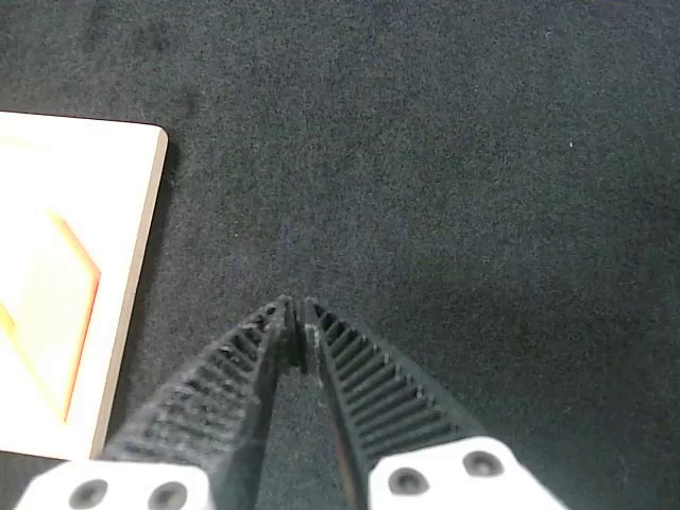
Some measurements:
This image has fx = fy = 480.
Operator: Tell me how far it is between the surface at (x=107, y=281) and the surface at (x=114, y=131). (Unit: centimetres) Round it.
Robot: About 6 cm apart.
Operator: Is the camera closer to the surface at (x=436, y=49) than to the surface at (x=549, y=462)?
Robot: no
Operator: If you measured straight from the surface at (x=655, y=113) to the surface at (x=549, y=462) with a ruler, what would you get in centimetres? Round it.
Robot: ~14 cm
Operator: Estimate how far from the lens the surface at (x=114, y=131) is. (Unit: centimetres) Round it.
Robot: 19 cm.
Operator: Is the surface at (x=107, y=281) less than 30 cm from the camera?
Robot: yes
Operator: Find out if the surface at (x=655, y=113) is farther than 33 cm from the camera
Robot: no
